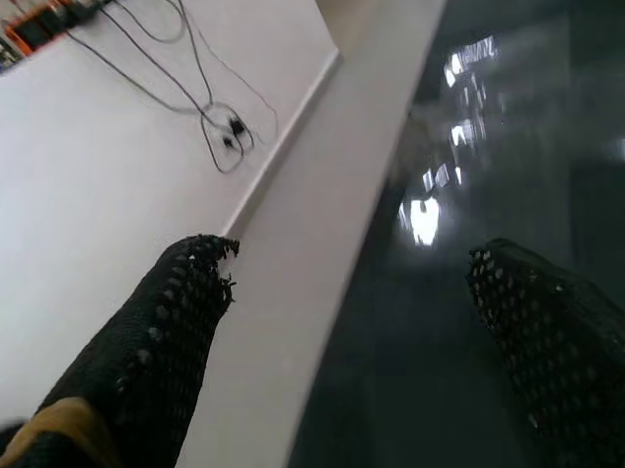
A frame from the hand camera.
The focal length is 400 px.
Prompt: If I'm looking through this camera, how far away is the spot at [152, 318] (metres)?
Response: 0.07

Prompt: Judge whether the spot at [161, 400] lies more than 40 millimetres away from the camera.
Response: yes

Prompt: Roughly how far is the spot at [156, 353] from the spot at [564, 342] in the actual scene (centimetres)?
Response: 7

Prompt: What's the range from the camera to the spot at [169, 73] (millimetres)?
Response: 1259

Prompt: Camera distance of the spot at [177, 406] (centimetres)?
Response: 7

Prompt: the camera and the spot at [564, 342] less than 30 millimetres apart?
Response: no

